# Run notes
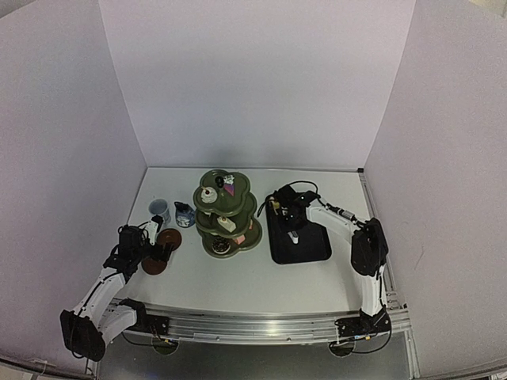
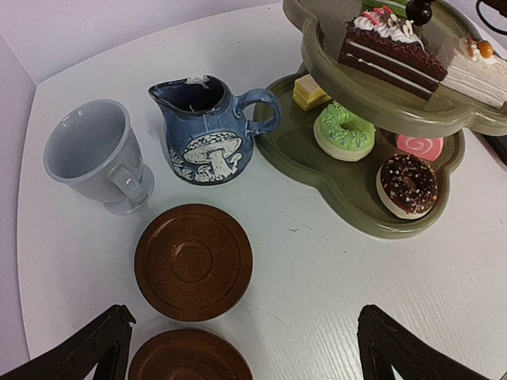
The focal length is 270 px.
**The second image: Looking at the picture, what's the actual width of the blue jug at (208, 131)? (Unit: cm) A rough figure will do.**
11 centimeters.

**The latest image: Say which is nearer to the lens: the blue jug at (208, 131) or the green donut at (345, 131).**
The blue jug.

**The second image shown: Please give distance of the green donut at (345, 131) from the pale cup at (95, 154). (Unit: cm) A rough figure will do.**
25 centimeters.

